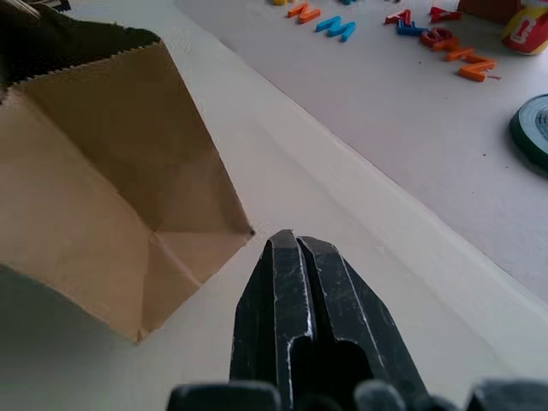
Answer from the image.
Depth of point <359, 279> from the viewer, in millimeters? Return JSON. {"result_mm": 72}
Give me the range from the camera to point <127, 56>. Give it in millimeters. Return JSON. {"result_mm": 97}
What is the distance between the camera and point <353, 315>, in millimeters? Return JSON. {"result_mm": 62}
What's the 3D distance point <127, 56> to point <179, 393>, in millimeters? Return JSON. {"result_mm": 92}
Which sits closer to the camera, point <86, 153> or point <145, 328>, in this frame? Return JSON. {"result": "point <86, 153>"}
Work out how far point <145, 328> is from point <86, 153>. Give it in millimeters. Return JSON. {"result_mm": 112}
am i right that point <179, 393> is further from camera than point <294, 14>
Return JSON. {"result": false}
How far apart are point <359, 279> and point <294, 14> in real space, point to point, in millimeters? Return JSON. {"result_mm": 488}
